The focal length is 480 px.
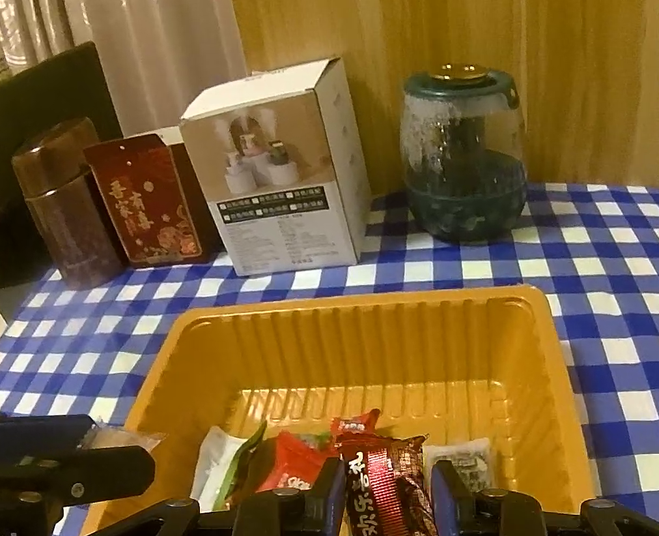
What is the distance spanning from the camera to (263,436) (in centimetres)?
33.4

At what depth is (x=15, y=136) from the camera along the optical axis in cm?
66.3

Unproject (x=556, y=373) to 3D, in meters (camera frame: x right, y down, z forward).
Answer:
(0.127, 0.056, 0.246)

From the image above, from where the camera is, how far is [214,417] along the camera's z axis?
351mm

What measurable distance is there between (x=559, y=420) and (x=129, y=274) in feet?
1.68

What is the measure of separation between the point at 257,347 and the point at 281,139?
0.18 meters

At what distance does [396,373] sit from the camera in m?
0.34

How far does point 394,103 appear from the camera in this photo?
1.704ft

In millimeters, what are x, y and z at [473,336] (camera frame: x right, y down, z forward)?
(98, 46, 322)

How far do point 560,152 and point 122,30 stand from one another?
135.5cm

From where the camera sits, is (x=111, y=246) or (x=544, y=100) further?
(x=111, y=246)

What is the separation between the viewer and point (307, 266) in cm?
49.2

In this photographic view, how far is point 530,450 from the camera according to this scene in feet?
0.83

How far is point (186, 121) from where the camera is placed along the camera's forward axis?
0.42 meters

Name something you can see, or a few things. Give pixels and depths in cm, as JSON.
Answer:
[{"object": "orange plastic tray", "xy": [363, 302], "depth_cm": 33.3}, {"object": "dark red foil packet", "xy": [389, 490], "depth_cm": 12.6}]

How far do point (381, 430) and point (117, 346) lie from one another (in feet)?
0.96

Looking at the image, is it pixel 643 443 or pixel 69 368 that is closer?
pixel 643 443

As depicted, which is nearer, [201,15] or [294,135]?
[294,135]
